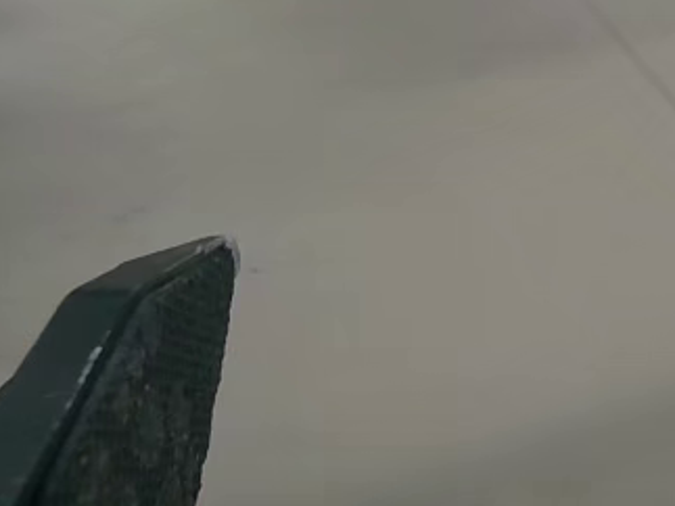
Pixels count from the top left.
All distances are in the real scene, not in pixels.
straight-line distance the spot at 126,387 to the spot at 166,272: 15 mm
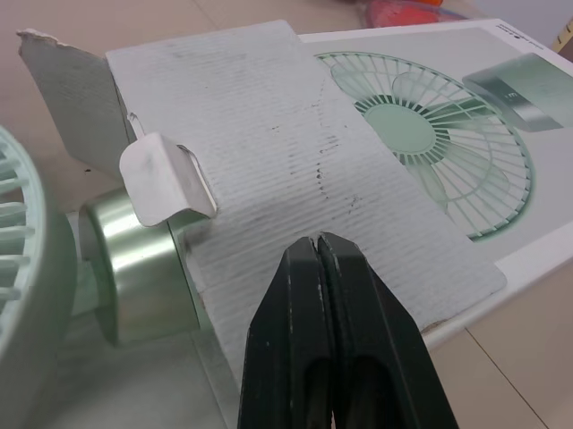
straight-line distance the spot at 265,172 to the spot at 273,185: 6 mm
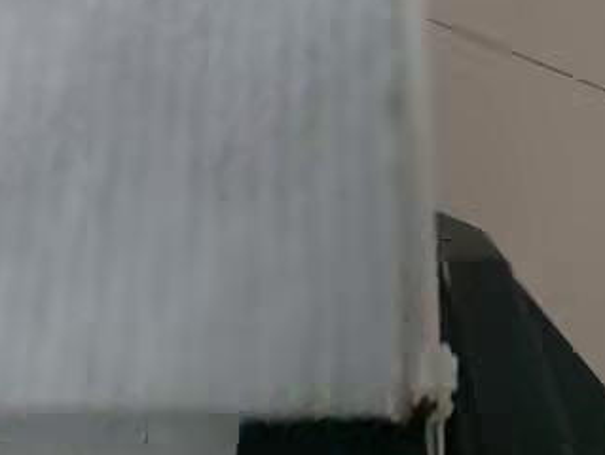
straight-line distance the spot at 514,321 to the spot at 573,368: 7 mm
